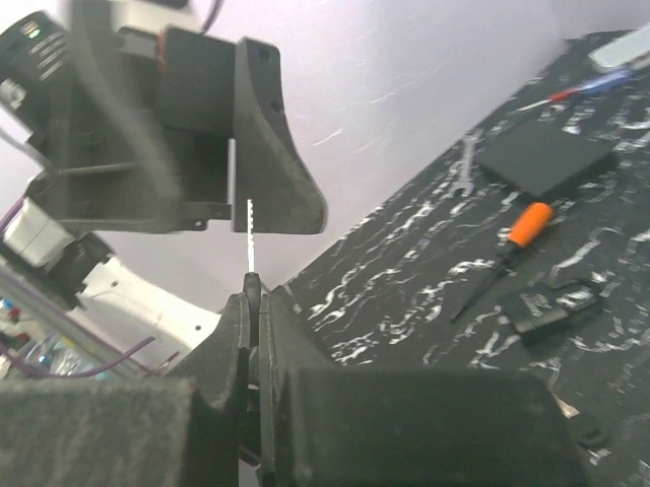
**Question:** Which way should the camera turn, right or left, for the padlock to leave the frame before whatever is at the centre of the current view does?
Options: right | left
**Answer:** left

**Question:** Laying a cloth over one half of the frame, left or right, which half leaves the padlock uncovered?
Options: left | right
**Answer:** left

